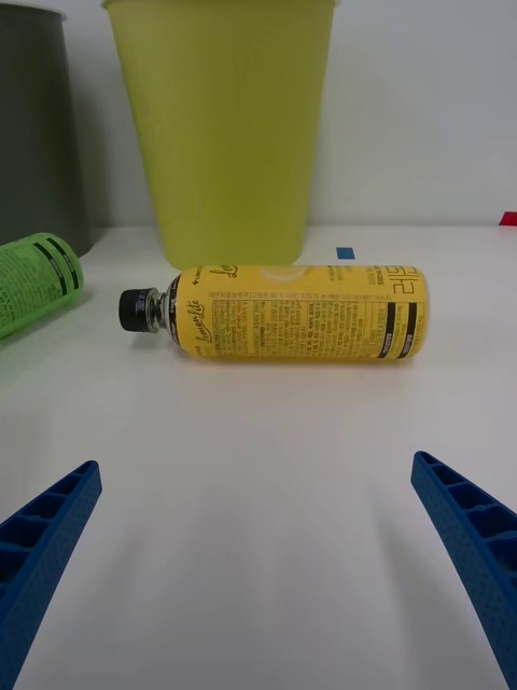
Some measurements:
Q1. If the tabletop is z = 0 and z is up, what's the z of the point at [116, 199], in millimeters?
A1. Roughly 36 mm.

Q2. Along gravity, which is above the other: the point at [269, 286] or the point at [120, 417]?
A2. The point at [269, 286].

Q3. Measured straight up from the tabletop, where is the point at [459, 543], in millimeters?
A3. Roughly 71 mm.

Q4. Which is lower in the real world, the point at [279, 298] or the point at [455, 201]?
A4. The point at [455, 201].

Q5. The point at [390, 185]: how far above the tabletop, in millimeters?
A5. Roughly 52 mm.

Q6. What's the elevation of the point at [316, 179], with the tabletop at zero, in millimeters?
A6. Roughly 60 mm.

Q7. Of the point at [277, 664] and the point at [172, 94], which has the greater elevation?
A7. The point at [172, 94].

